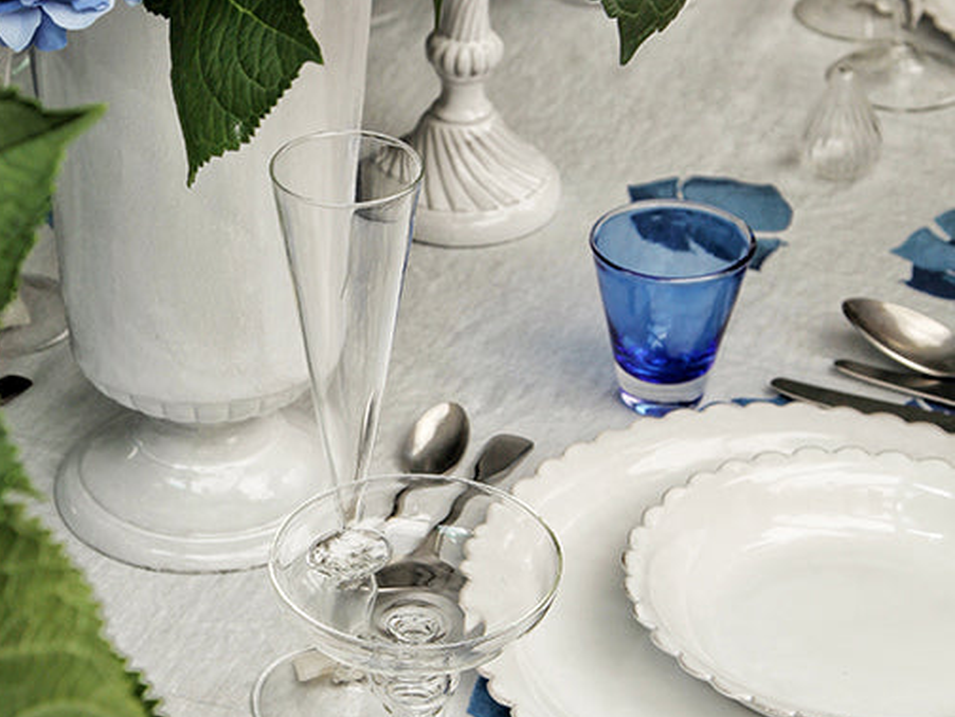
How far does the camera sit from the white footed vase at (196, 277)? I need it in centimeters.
115.3 centimeters.
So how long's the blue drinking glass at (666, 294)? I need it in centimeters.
8.2 centimeters.
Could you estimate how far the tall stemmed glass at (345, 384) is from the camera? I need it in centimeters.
110.9 centimeters.
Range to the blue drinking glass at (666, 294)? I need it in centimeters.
122.2 centimeters.
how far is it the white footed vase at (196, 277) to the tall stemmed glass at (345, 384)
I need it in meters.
0.077 meters.
